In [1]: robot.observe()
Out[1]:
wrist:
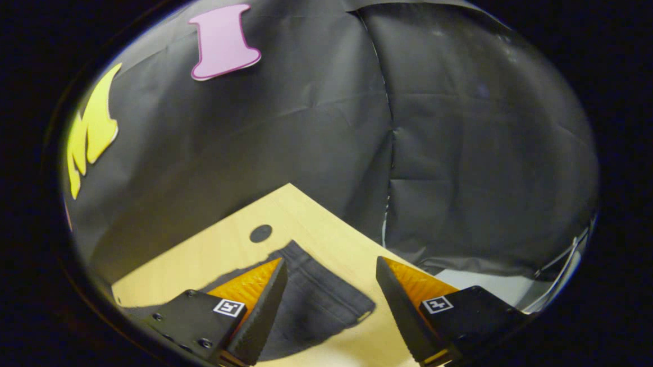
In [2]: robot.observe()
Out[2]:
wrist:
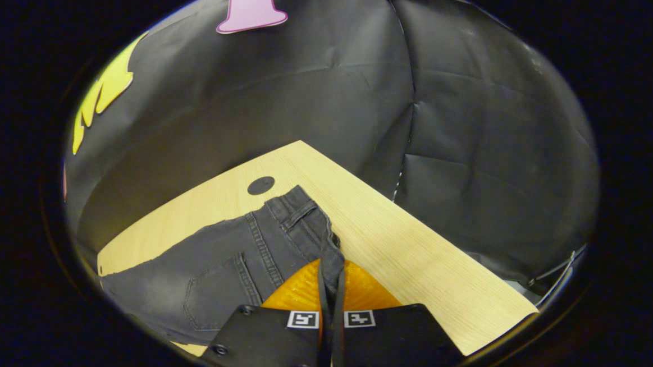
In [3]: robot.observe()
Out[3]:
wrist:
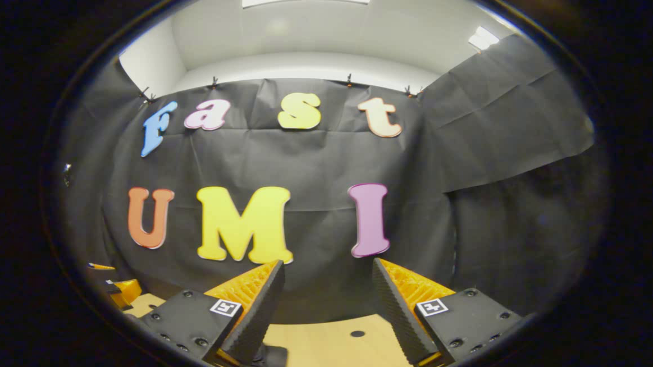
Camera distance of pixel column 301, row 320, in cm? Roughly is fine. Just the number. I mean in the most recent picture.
50
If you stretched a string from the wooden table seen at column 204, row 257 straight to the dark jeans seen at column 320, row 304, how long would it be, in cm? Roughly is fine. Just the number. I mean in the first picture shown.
29
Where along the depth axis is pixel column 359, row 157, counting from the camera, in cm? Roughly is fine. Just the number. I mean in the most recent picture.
74
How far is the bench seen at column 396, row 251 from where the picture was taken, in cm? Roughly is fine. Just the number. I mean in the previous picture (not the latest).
16
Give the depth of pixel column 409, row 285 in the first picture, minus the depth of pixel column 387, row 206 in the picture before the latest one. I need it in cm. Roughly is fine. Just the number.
-12
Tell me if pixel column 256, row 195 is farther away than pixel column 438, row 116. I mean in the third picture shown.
no
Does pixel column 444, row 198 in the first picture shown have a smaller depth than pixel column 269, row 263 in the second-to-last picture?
no
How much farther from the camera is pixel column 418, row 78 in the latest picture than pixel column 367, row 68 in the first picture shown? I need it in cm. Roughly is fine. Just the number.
112
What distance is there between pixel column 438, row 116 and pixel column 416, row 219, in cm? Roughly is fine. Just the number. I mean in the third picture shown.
64
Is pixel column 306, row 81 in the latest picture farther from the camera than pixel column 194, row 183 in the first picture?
yes
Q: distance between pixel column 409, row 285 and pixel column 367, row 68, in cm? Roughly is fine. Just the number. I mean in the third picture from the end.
62
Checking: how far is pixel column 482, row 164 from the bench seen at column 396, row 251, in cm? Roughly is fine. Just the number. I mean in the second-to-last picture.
58
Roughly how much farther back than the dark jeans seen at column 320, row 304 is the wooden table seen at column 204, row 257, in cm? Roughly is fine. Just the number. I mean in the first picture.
13
